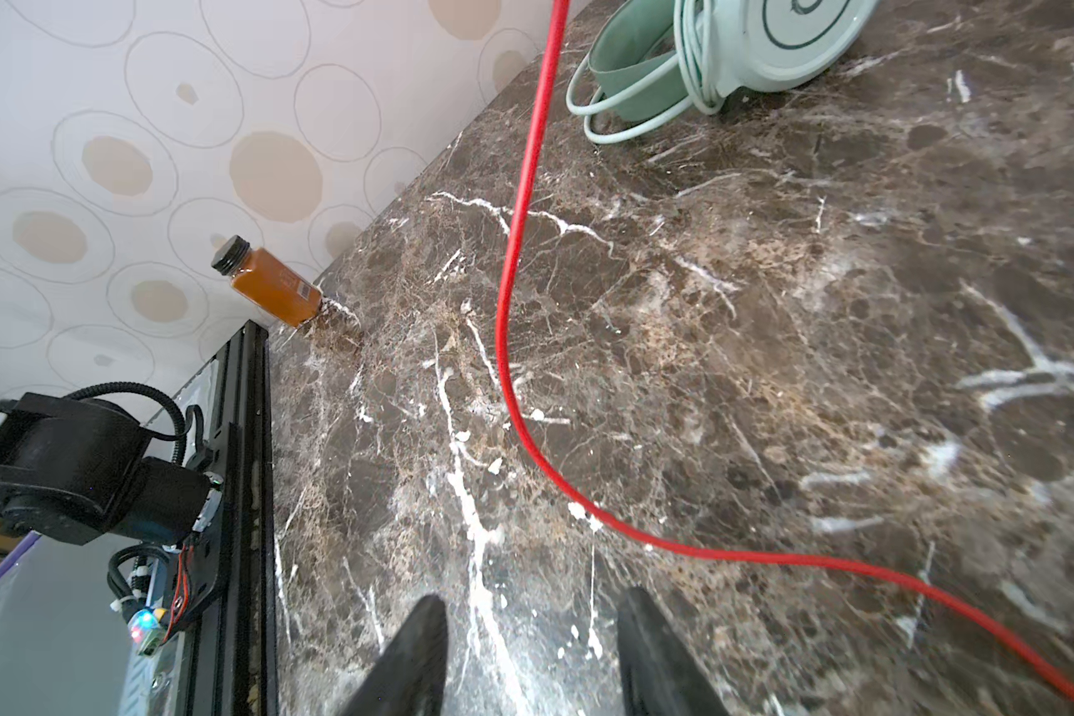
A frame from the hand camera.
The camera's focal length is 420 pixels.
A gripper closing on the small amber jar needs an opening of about 52 millimetres.
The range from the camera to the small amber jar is 462 millimetres.
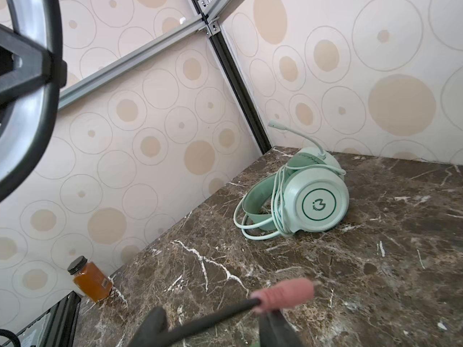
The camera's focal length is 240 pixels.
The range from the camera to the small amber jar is 563 millimetres.
